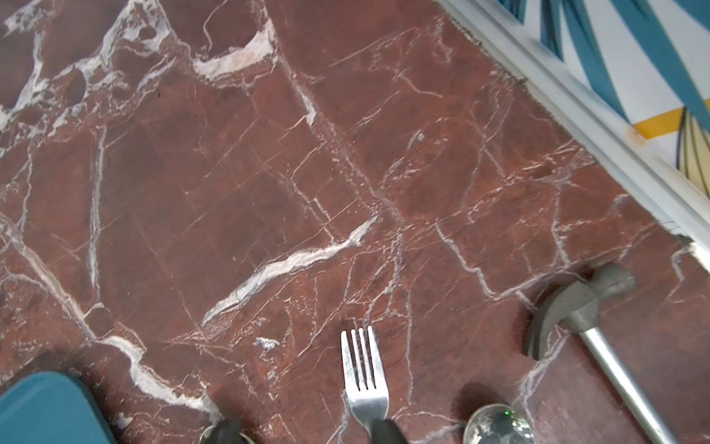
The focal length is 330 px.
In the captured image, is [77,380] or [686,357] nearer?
[77,380]

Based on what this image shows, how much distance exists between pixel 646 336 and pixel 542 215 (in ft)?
0.27

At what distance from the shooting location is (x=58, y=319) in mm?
201

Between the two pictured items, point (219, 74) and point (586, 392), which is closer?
point (586, 392)

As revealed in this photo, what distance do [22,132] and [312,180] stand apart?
9.15 inches

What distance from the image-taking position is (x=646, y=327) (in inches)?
8.37

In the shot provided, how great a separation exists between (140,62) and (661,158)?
1.273ft

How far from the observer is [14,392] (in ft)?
0.58

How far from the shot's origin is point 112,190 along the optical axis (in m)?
0.22

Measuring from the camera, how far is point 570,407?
0.663 ft

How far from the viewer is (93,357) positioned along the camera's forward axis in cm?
19.7

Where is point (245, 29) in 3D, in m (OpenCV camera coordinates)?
(-0.083, -0.134, 0.249)

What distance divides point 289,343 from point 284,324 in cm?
1.1

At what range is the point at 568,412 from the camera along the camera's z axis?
0.661 feet

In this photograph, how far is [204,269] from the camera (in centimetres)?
21.1

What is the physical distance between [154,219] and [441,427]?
8.74 inches

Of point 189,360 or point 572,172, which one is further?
point 572,172

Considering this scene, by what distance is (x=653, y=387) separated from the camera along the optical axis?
0.675ft

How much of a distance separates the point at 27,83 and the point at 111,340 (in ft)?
0.68

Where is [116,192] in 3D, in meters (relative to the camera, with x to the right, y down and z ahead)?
(-0.173, -0.020, 0.221)

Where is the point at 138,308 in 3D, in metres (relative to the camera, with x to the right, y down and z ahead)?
(-0.147, 0.054, 0.204)
